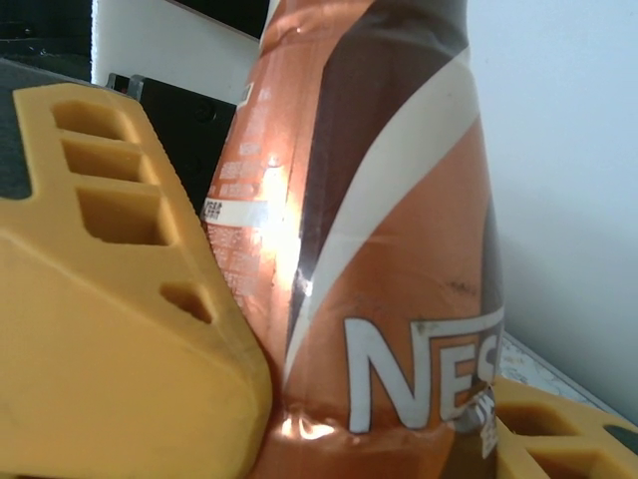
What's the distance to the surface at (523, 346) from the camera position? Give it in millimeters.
610
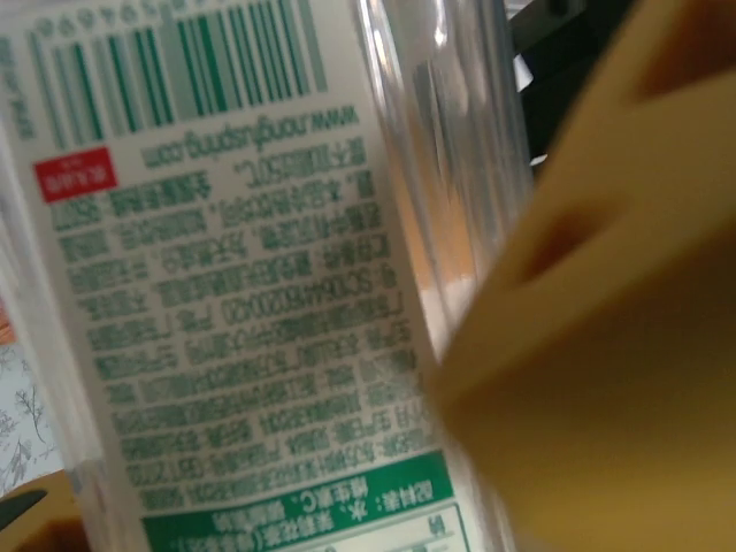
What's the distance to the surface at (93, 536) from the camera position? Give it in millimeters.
59
